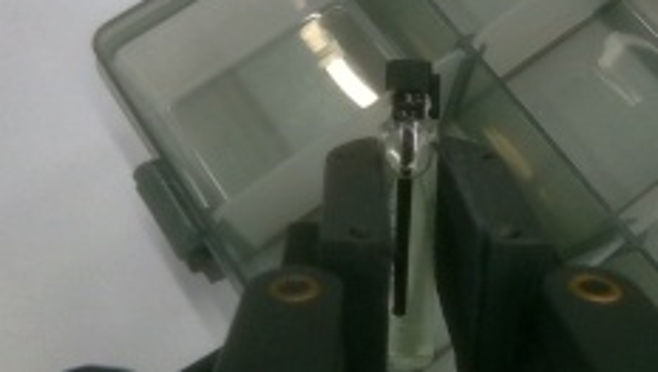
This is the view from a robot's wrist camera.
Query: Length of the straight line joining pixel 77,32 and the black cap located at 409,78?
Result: Approximately 13 cm
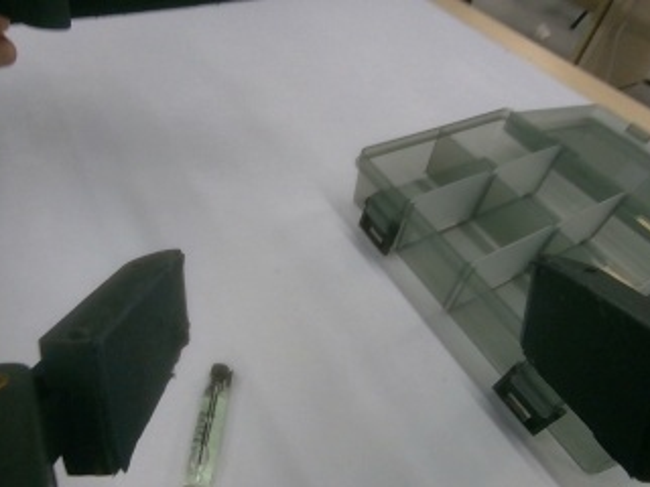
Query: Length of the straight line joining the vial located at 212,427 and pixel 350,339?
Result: Approximately 8 cm
